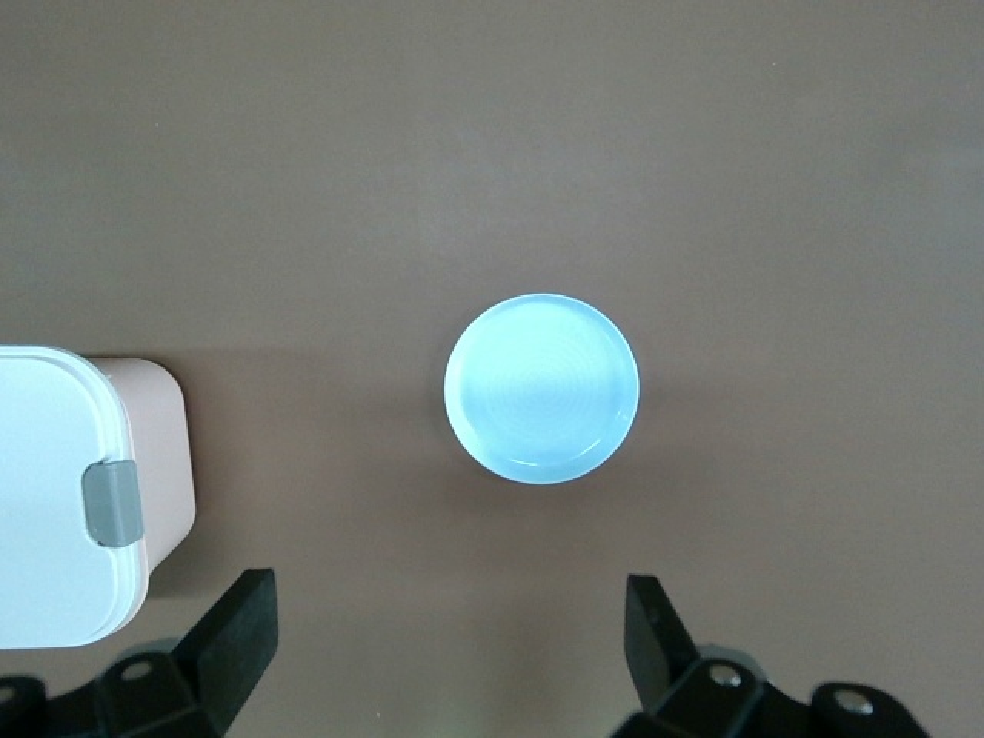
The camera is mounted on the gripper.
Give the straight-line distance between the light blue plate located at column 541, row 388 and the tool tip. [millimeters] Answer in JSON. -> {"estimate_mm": 422}
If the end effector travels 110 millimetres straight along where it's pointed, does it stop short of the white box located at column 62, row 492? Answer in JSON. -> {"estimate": true}
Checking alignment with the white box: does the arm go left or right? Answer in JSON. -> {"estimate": "left"}
